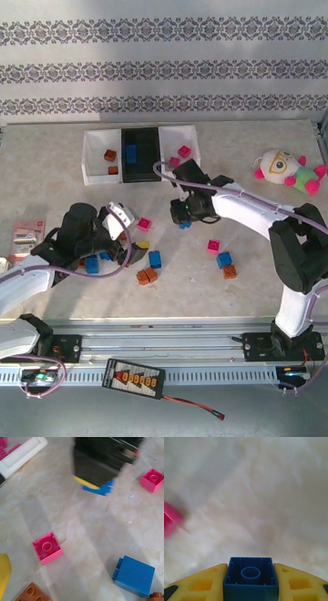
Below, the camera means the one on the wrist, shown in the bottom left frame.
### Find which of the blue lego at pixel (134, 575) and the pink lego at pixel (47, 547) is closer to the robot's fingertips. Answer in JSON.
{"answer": "blue lego"}

